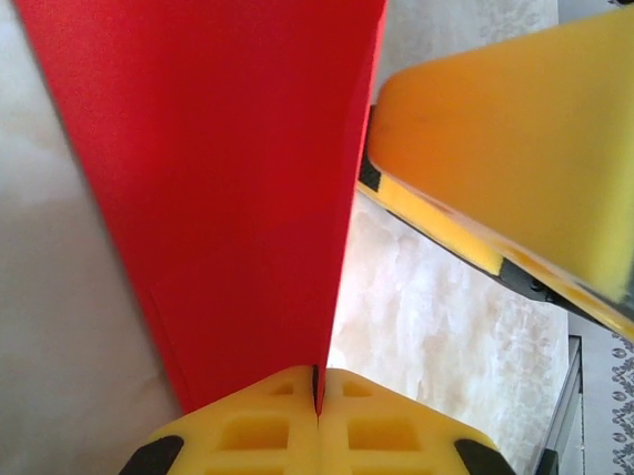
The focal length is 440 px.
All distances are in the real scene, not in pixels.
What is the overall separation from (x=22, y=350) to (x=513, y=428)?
0.327 m

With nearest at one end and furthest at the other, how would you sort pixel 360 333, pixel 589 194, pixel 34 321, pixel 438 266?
pixel 589 194
pixel 34 321
pixel 360 333
pixel 438 266

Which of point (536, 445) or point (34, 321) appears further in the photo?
point (536, 445)

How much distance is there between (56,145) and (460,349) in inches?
8.03

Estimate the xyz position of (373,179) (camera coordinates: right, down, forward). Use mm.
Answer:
(15, -15, 116)

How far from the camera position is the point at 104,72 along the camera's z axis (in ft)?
0.254

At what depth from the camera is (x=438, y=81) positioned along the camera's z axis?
0.062 m

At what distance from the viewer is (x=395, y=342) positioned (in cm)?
16.9

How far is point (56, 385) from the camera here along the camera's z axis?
0.074 metres

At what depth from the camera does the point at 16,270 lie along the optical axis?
69 mm

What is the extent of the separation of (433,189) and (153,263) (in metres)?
0.056

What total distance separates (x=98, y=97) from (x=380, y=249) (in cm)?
10.7

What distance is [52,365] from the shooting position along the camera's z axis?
0.073 meters

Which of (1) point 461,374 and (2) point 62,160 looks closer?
(2) point 62,160

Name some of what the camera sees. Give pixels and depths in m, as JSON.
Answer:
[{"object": "red paper", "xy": [222, 163], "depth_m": 0.095}]

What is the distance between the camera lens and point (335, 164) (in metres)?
0.108

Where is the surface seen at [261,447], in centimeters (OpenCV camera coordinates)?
(-0.9, 3.5, 7.4)

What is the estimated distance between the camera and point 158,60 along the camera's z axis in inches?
3.33
